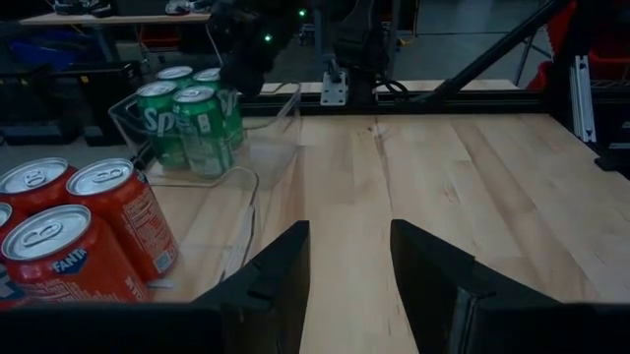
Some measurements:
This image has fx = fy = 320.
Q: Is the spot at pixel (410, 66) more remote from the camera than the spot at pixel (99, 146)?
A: yes
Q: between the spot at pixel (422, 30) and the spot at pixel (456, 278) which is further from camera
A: Farther: the spot at pixel (422, 30)
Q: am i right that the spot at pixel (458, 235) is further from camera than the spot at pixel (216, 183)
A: no
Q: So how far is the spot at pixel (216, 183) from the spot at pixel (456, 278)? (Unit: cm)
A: Best guess: 44.9 cm.
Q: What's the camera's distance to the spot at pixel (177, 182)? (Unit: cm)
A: It's 48.1 cm away.
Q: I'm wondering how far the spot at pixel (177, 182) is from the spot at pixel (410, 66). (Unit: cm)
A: Looks like 310.9 cm.
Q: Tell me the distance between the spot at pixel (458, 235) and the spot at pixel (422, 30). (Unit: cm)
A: Just about 406.1 cm.
